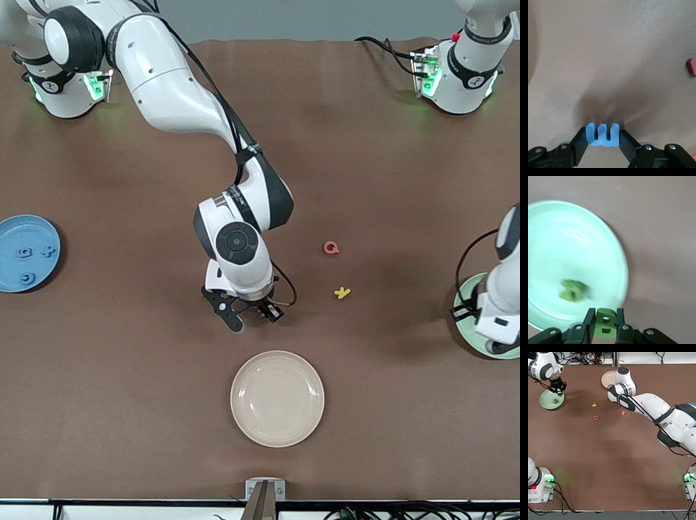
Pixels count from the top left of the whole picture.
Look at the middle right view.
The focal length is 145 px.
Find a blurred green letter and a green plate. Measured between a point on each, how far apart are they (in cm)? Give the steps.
Blurred green letter: at (573, 290), depth: about 21.0 cm
Green plate: at (531, 250), depth: about 22.6 cm
Difference in the image plane: about 9.2 cm
Depth difference = 22.6 - 21.0 = 1.6 cm
Straight-line distance = sqrt(difference in the image plane^2 + depth difference^2) = sqrt(9.2^2 + 1.6^2) = 9.3 cm
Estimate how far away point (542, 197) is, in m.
0.213
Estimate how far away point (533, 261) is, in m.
0.231
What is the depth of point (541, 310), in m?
0.244
